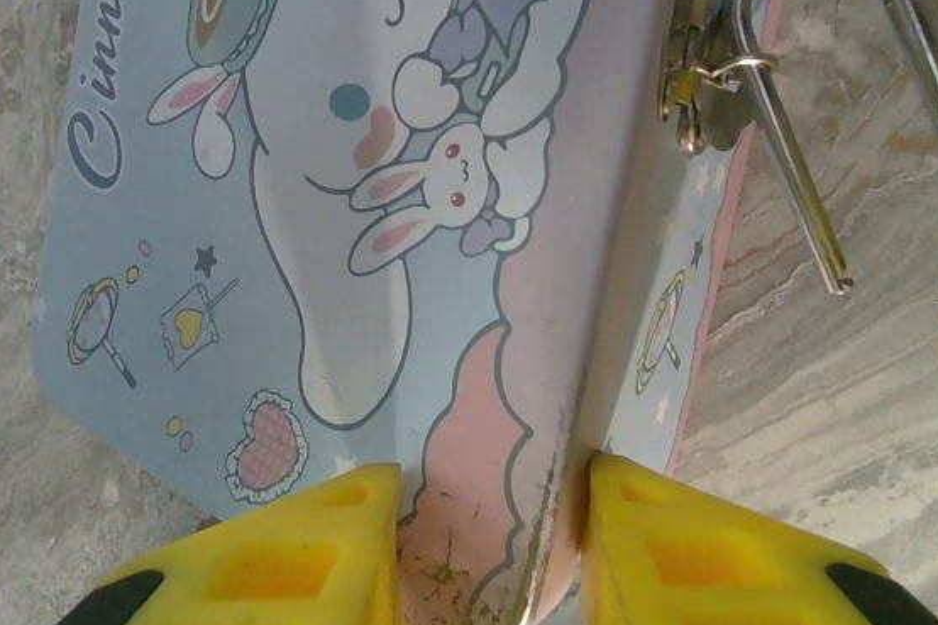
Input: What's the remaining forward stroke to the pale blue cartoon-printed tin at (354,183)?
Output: To be level with the pale blue cartoon-printed tin at (354,183), the gripper must still advance 2.4 cm.
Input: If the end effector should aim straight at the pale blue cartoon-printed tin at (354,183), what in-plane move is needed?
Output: The sideways and vertical offset from the gripper's axis to the pale blue cartoon-printed tin at (354,183) is 1.9 cm to the left and 3.8 cm up.
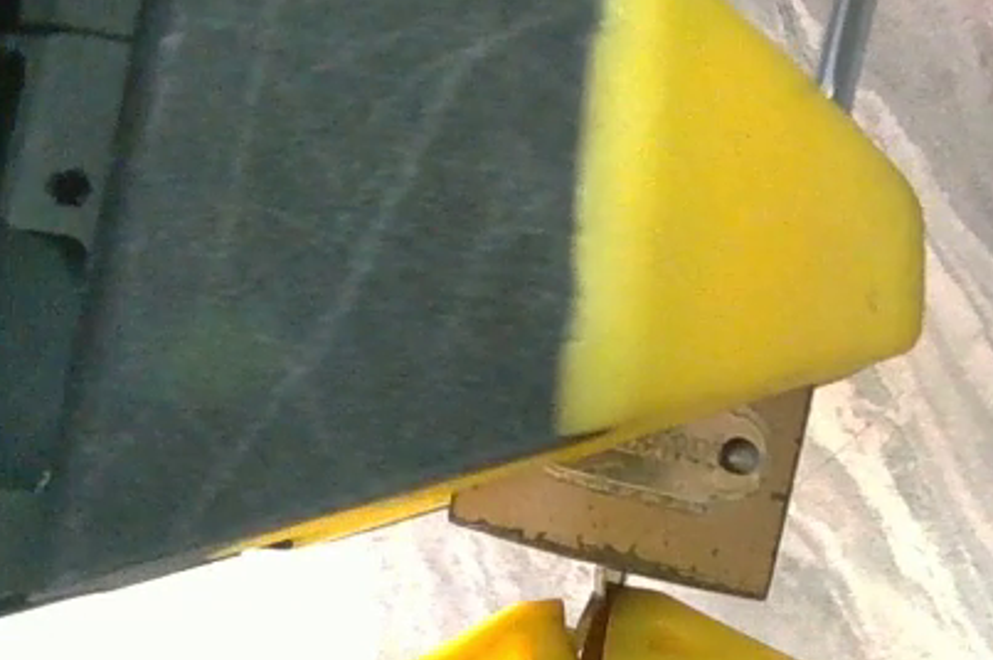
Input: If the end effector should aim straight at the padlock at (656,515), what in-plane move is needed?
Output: The sideways and vertical offset from the gripper's axis to the padlock at (656,515) is 0.6 cm to the right and 1.8 cm up.
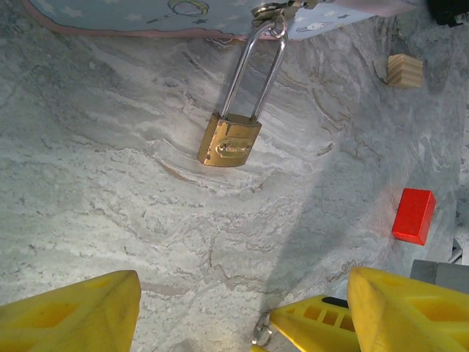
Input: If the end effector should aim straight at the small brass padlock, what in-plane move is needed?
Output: The sideways and vertical offset from the gripper's axis to the small brass padlock is 0.5 cm to the left and 2.3 cm up.
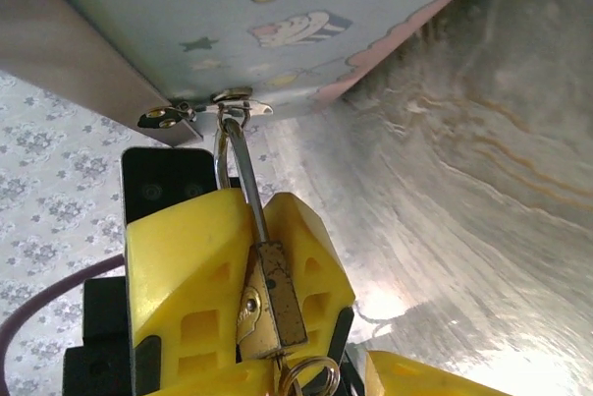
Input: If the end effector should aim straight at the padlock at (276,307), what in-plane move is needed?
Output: The sideways and vertical offset from the gripper's axis to the padlock at (276,307) is 1.0 cm to the left and 1.8 cm up.
